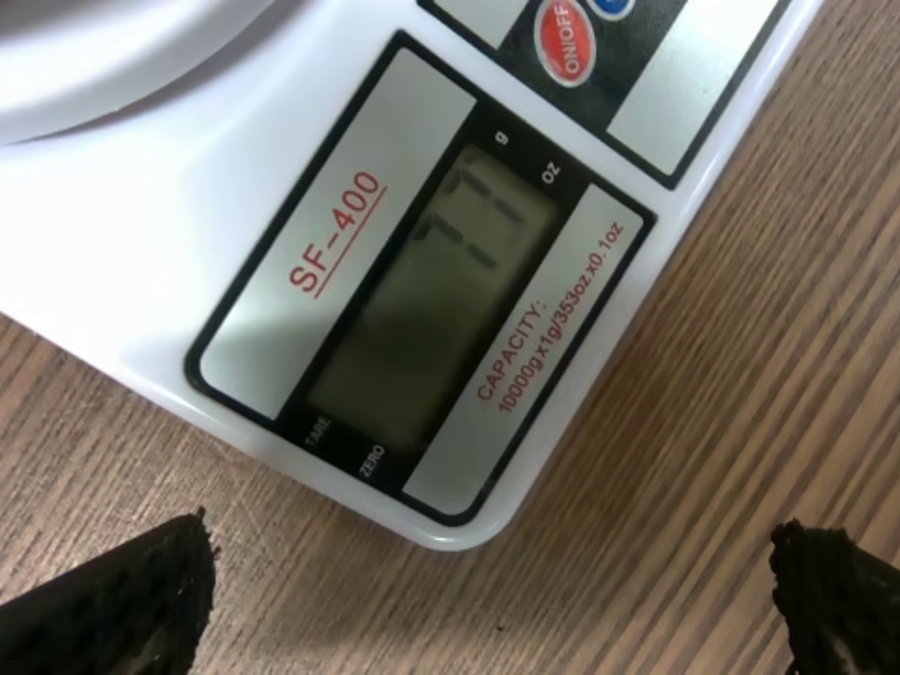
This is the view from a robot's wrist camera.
**Question:** What's the depth to the scale?
A. 4 inches
B. 8 inches
C. 2 inches
**Answer:** A

**Question:** i wonder if the display near (409, 347) is wider than 2 inches
A. No
B. Yes
**Answer:** A

